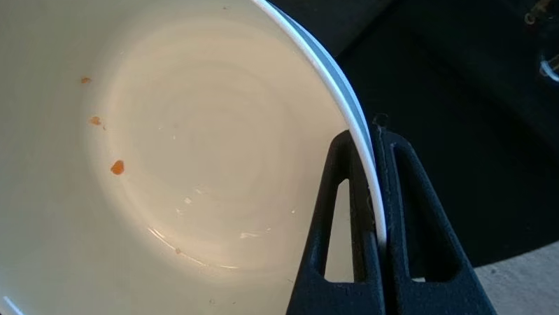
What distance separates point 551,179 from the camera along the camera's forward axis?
35.9cm

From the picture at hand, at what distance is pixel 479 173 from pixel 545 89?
0.095 meters

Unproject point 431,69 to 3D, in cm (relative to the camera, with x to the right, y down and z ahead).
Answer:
(13.5, -7.8, 38.7)

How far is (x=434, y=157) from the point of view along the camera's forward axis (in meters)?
0.378

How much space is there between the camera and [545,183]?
359 mm

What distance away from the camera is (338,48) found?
39.3cm

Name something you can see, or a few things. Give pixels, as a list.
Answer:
- dish (129,150)

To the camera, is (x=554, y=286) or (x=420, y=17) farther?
(x=554, y=286)

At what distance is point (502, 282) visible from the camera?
76.2 centimetres

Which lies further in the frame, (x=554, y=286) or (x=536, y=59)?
(x=554, y=286)

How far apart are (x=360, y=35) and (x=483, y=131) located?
0.450ft

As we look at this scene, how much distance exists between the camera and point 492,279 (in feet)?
2.533

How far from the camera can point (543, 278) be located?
0.752 meters

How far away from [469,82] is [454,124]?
4.0 cm

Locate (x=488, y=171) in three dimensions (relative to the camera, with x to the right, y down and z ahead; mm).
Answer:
(180, 13, 369)

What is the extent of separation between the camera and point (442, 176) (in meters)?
0.376

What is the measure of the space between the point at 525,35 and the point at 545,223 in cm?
16.6
